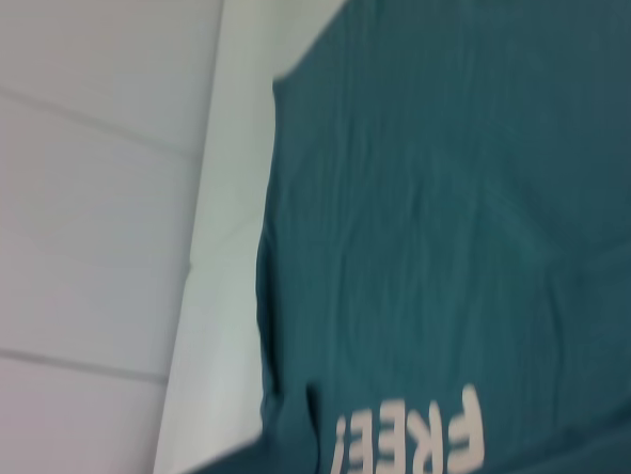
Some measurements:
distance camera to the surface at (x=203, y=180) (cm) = 109.9
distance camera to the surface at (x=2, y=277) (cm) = 94.8
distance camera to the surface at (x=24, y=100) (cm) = 104.8
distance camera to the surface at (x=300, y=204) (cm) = 70.8
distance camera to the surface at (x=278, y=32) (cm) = 93.6
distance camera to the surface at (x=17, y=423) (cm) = 90.0
